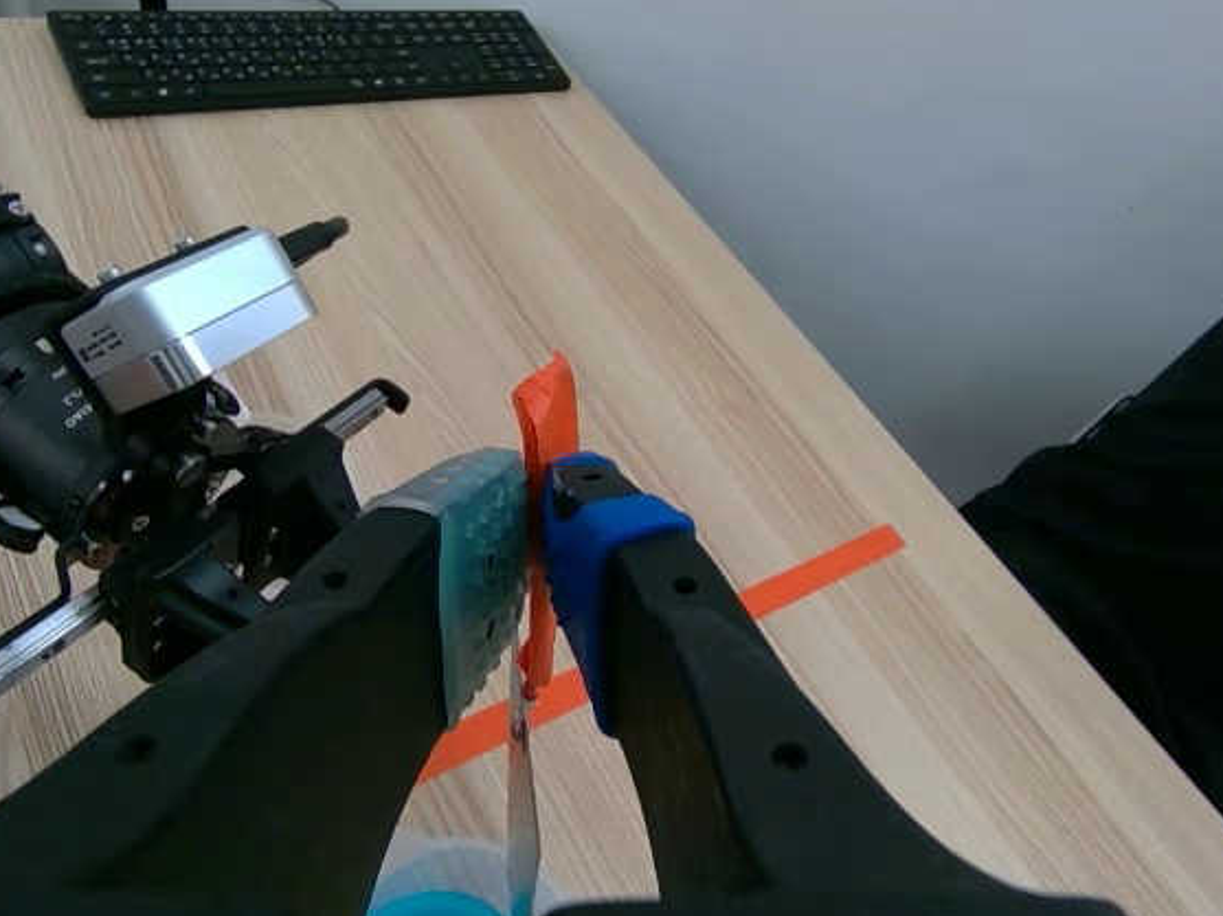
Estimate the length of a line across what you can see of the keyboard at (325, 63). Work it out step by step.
True size ≈ 40.8 cm
Edges: (64, 63), (558, 63)
Apparent size = 558 - 64 = 494 px
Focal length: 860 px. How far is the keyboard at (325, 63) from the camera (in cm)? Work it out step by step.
Distance = focal length · true size / apparent size = 860 · 40.8 / 494 = 71.0 cm
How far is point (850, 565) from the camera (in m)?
0.559
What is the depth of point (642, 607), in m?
0.089
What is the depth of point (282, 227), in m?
0.597
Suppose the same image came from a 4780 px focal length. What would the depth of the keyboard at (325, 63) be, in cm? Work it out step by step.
Distance = focal length · true size / apparent size = 4780 · 40.8 / 494 = 394.8 cm
